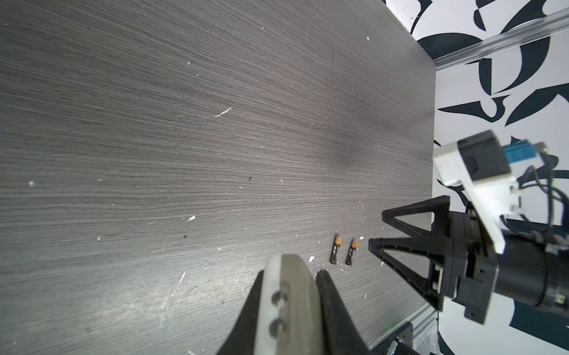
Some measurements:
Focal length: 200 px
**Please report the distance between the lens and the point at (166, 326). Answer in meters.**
0.200 meters.

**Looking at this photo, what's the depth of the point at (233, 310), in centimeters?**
24.1 centimeters.

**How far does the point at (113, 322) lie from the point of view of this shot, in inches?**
6.9 inches.

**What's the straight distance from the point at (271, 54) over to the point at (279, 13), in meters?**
0.060 meters.

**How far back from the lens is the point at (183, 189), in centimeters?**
20.9 centimeters.

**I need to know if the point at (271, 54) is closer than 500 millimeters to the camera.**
Yep.

